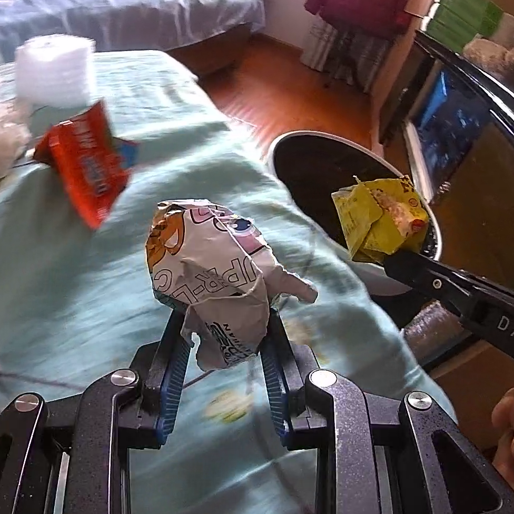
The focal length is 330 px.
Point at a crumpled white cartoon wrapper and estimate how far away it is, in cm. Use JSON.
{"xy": [208, 269], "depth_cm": 9.4}
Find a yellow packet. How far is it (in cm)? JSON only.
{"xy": [382, 219], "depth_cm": 14.4}
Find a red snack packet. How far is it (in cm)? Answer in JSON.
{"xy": [87, 158], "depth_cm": 16.3}
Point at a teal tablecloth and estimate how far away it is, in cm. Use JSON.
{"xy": [27, 311], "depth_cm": 13.1}
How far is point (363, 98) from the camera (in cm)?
195.2
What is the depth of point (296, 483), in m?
0.105
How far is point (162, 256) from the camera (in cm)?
9.9
